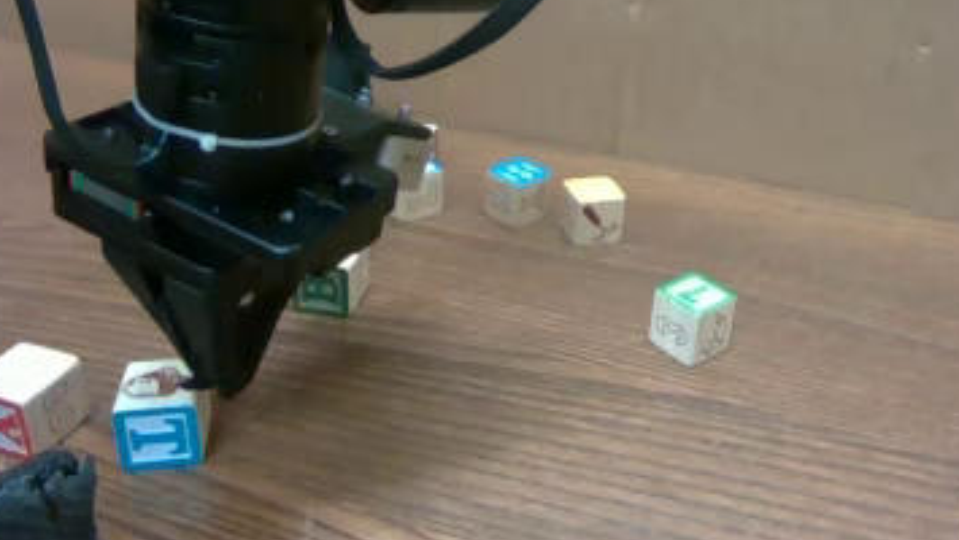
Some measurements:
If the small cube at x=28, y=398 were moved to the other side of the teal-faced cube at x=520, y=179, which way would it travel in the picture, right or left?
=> right
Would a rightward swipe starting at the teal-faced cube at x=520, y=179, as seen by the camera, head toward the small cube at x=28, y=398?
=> no
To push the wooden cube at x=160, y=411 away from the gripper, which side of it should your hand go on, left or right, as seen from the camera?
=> right
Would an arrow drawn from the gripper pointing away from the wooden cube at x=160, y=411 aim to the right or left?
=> right
